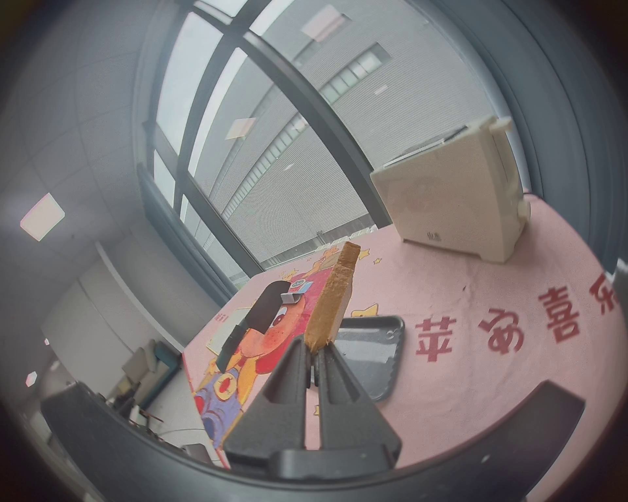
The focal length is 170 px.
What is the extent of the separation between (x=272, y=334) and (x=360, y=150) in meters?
0.700

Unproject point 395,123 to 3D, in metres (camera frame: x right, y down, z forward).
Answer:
(0.293, -0.460, 0.490)

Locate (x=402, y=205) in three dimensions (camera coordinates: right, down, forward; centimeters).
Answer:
(15.1, -7.8, 26.7)

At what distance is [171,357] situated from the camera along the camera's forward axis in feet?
7.444

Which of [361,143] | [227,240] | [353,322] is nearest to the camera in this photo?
[353,322]

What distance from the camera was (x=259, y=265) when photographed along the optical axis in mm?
1713

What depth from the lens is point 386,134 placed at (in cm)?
53.3

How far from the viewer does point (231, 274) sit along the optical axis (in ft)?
6.624

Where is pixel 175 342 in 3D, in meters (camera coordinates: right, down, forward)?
(-2.619, 1.732, 2.447)

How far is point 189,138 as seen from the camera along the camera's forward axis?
41.26 inches

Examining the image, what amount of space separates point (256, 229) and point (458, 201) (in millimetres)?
1374

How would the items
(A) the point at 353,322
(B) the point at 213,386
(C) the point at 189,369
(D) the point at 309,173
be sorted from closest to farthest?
(A) the point at 353,322, (B) the point at 213,386, (C) the point at 189,369, (D) the point at 309,173

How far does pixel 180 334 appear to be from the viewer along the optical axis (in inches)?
102.59

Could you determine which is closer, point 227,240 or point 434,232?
point 434,232

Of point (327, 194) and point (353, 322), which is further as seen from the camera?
point (327, 194)

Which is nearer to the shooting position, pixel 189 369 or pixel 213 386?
pixel 213 386

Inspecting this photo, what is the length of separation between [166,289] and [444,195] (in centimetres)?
391.2

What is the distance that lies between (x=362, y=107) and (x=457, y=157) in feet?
1.901

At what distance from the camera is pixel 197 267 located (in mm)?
2073

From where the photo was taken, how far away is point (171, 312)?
8.451 ft

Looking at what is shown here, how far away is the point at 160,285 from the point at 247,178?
308.9 cm

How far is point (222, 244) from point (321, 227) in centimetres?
112.9

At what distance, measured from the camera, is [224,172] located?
3.623 feet
